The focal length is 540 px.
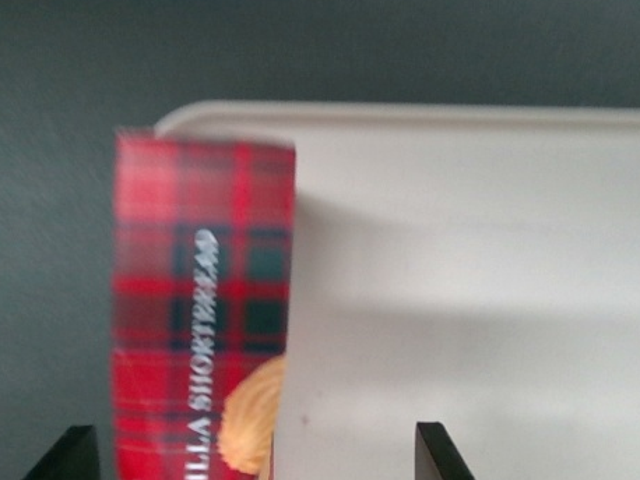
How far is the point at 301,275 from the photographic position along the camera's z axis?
22.9 cm

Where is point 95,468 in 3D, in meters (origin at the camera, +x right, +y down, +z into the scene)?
(-0.061, 0.062, 0.142)

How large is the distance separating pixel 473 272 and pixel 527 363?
0.05 meters

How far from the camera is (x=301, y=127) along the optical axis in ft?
0.76

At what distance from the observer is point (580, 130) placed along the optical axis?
0.821 ft

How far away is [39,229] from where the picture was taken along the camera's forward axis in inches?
8.46

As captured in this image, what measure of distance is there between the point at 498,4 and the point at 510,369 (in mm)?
162

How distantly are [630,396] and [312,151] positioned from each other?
18.2 cm

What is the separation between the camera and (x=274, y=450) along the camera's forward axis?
0.23m

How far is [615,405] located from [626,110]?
0.13 metres

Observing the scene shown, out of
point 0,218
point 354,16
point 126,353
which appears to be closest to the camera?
point 126,353

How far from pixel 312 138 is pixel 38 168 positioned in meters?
0.11

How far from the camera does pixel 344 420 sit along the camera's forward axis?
23.0 centimetres

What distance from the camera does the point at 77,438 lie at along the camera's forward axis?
13.3 centimetres

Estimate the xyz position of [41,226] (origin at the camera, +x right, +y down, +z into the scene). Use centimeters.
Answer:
(-11.4, -0.5, 21.5)

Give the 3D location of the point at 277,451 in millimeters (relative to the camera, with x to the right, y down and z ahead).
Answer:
(-18, 90, 226)

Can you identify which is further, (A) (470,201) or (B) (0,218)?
(A) (470,201)

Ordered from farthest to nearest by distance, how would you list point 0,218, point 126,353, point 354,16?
1. point 354,16
2. point 0,218
3. point 126,353

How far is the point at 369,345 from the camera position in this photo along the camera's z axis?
233 millimetres

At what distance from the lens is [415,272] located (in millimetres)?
237

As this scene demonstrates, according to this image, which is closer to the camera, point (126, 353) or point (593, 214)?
point (126, 353)

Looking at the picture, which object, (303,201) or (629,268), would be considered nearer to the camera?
(303,201)

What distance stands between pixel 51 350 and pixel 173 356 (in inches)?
4.86
